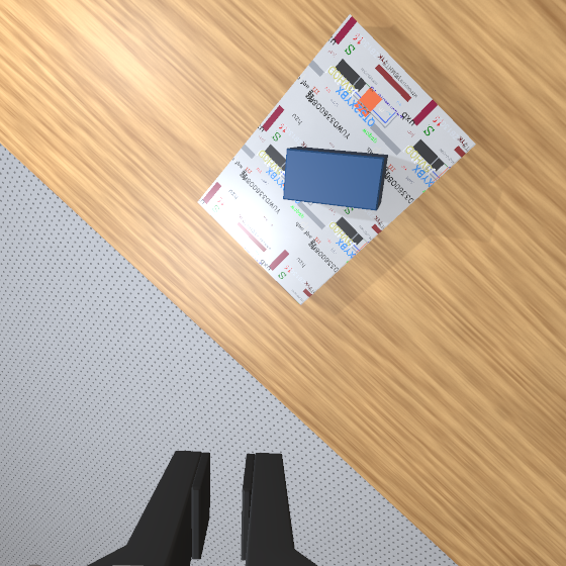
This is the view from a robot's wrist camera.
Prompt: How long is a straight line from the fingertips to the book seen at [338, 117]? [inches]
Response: 12.3 inches

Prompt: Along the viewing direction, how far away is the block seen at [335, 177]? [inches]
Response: 13.2 inches

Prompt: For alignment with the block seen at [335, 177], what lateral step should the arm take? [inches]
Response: right 2.2 inches

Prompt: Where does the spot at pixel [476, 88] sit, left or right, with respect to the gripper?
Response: right

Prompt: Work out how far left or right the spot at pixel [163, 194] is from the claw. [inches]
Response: left 4.0 inches

